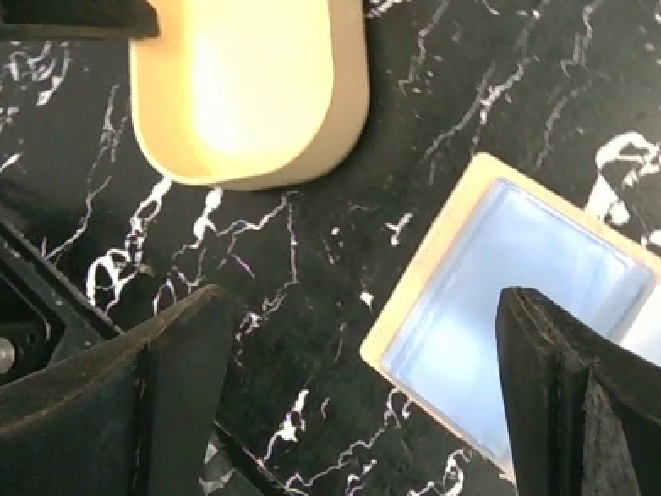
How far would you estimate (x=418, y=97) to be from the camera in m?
0.29

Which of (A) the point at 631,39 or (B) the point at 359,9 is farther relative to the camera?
(B) the point at 359,9

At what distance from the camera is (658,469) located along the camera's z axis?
63mm

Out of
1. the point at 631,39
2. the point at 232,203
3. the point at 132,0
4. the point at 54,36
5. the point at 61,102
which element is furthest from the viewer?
the point at 61,102

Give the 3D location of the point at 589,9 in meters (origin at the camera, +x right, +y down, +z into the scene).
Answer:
(0.103, -0.095, 0.252)

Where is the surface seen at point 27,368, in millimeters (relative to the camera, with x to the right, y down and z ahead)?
(-169, 67, 393)

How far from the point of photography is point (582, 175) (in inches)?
9.96

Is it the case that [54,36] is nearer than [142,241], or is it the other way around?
[54,36]

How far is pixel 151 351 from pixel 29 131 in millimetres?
344

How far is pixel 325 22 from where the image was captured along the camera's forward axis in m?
0.25

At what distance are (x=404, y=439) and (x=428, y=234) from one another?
0.290 ft

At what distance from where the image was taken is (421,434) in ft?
0.93

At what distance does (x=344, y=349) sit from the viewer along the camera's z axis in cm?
30.2

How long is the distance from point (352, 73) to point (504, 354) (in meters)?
0.16

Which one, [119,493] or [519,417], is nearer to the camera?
[119,493]

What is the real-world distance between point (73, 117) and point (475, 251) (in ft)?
0.82

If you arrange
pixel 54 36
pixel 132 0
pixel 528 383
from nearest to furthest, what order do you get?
pixel 528 383, pixel 54 36, pixel 132 0

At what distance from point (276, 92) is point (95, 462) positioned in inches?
9.84

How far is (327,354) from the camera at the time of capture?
0.31 meters

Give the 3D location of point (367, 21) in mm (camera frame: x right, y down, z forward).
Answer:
(17, -103, 299)

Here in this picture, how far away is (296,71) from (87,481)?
253mm

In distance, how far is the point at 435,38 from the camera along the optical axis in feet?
0.93

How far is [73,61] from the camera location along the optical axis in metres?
0.39
